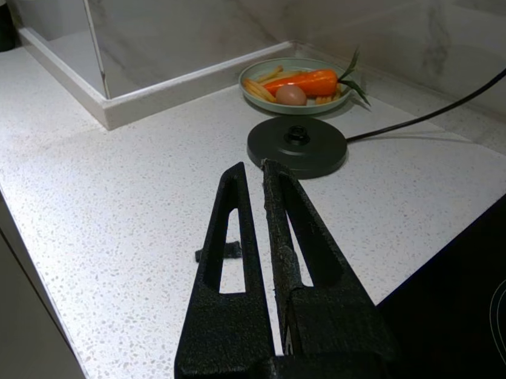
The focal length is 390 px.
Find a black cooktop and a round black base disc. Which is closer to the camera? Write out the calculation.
Black cooktop: at (498, 315), depth ≈ 34.6 cm
Round black base disc: at (299, 141), depth ≈ 53.6 cm
Comparison: 34.6 < 53.6
Closer to the camera: black cooktop
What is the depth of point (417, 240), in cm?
41.8
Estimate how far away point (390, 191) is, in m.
0.480
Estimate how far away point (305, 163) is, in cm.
50.5
